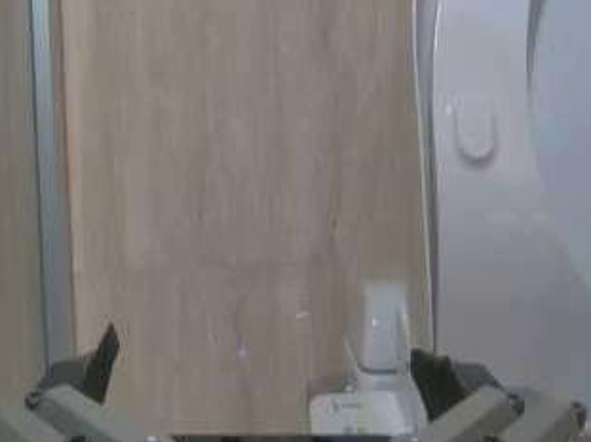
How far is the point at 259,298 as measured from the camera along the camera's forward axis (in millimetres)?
783

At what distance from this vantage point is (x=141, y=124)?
771 mm

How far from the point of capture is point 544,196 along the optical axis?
0.50 meters

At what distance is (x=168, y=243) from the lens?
0.77 metres

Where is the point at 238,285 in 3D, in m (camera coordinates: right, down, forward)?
(-0.073, 0.060, 0.779)

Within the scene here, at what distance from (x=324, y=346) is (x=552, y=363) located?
34.4 centimetres

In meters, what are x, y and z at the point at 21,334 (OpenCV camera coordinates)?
(-0.331, 0.103, 0.727)

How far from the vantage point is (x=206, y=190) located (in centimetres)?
77.7

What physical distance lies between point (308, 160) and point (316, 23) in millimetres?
133

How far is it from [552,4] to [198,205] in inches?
16.95

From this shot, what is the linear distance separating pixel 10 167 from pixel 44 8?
6.17 inches

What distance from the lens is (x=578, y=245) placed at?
570 mm

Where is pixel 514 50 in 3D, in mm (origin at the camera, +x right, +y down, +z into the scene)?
(181, -108, 526)

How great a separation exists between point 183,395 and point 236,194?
0.20 metres

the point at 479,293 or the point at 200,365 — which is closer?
the point at 479,293

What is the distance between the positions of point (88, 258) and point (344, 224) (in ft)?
1.07

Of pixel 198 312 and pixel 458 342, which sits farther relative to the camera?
pixel 198 312

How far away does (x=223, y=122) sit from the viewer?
0.78 metres

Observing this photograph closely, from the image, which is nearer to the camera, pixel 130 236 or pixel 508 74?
pixel 508 74

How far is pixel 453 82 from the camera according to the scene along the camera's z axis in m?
0.51

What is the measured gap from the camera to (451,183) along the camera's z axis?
0.49 meters
